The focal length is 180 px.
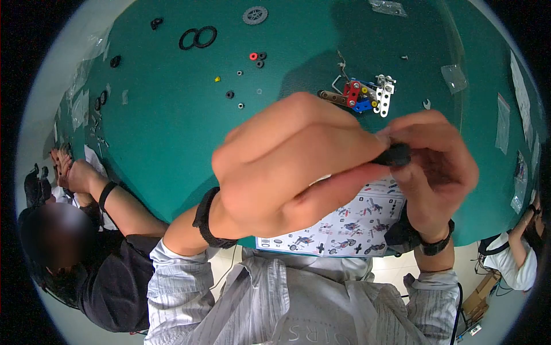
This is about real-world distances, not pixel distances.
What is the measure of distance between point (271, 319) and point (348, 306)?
0.13 m

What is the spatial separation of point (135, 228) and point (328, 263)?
44.0cm

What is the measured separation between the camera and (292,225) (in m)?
0.11

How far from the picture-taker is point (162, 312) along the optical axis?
0.495ft

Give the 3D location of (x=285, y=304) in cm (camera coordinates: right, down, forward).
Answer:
(0.0, 18.7, 22.9)

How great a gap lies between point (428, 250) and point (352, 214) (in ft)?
0.42

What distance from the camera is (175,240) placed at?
22.4 centimetres

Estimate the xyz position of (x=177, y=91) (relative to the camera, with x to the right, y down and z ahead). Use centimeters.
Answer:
(-17.3, -14.7, 21.6)

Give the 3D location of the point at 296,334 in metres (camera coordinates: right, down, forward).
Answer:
(0.014, 0.201, 0.172)

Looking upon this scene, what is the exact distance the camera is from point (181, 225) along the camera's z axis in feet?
0.74

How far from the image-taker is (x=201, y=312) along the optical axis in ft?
0.64

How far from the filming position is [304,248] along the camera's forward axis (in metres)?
0.28

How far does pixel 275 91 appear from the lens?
19.7 centimetres

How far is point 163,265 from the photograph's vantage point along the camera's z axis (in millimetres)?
213

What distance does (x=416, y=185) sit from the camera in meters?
0.09
